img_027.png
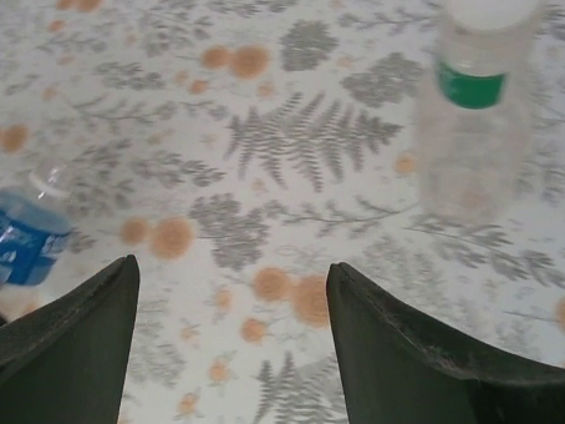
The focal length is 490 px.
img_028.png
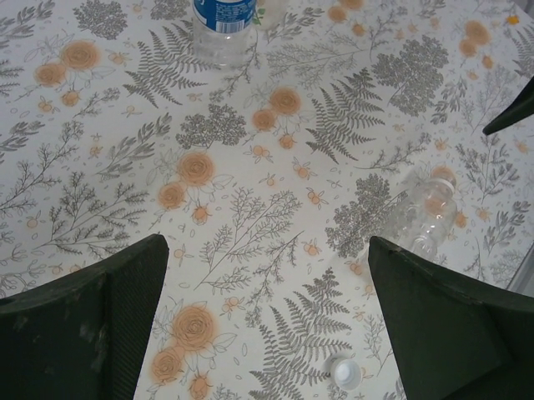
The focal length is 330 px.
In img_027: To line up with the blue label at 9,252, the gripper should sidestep left.
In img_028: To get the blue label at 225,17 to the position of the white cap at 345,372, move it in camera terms 12.6cm to the right, 37.0cm down and 2.0cm forward.
